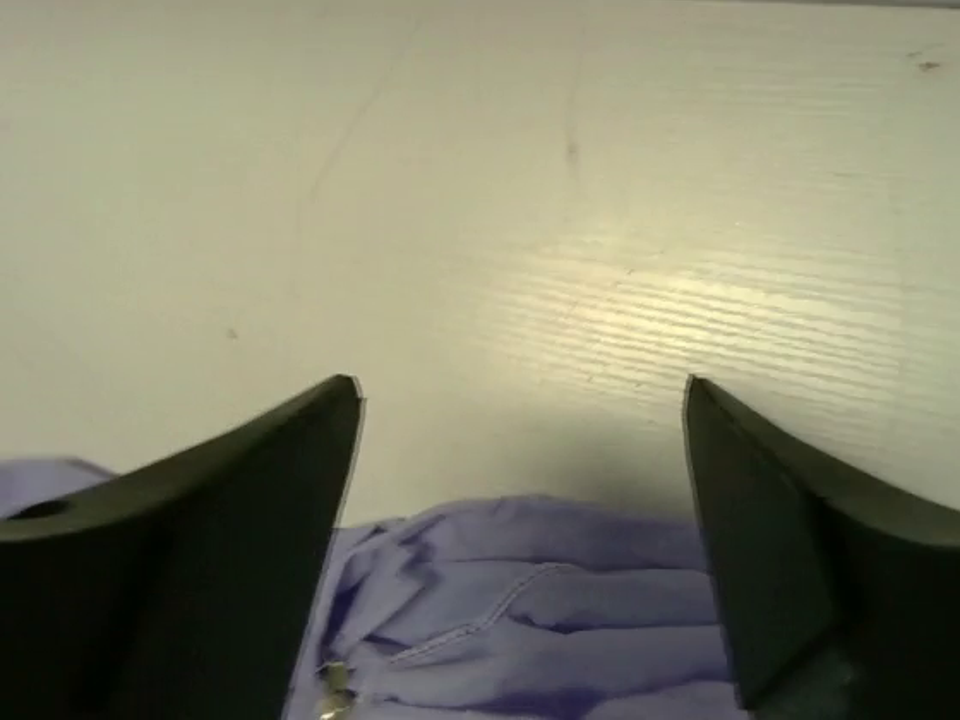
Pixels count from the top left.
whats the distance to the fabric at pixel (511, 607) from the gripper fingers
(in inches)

5

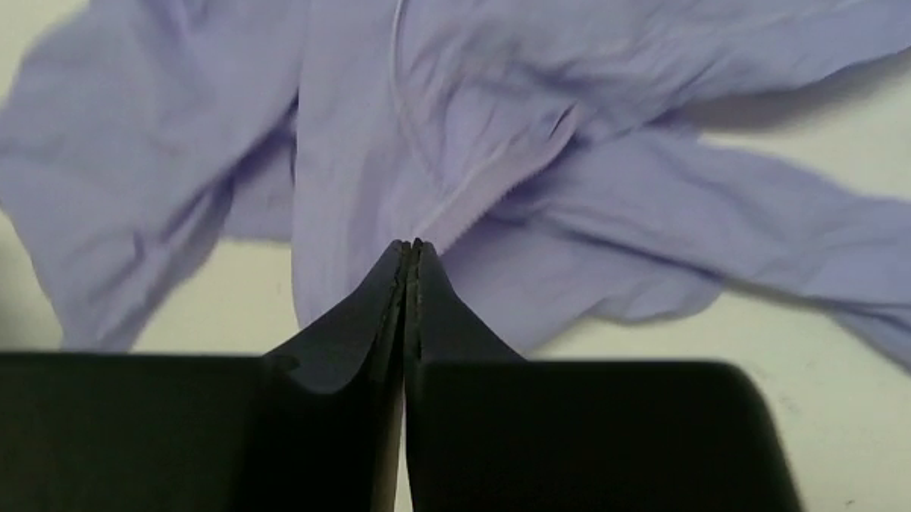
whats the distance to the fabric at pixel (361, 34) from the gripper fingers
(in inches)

8

